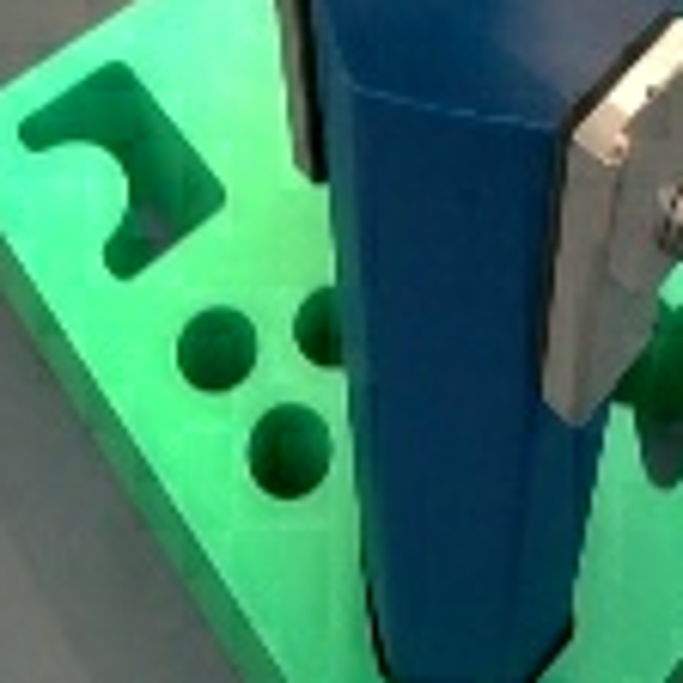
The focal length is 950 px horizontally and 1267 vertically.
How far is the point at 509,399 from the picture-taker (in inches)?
5.47

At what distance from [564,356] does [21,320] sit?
0.762 feet

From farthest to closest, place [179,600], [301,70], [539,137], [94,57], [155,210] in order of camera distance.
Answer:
[155,210] > [94,57] > [179,600] > [301,70] > [539,137]

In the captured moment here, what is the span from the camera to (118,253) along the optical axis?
282 millimetres

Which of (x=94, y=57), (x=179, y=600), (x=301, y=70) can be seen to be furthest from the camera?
(x=94, y=57)

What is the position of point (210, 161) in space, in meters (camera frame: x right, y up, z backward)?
(-0.038, 0.040, -0.289)

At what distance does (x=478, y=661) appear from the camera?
0.181 meters

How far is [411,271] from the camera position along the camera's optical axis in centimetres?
13.2

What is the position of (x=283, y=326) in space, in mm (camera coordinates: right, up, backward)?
(-15, 3, -260)

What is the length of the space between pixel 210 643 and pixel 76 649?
0.038m

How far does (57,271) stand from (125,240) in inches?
0.83

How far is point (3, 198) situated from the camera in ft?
0.927

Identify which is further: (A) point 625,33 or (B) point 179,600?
(B) point 179,600

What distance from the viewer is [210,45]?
0.311 m

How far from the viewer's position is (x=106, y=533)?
0.947ft

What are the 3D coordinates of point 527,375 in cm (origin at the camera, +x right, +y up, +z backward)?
(2.7, -0.4, -13.6)

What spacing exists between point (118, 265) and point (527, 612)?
156 mm

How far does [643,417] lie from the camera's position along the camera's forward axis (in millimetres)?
292

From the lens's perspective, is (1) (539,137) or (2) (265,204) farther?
(2) (265,204)

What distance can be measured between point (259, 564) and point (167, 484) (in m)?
0.029

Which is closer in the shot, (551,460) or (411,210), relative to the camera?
(411,210)

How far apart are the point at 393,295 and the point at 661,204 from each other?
4.0cm

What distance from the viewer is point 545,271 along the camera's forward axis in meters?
0.126
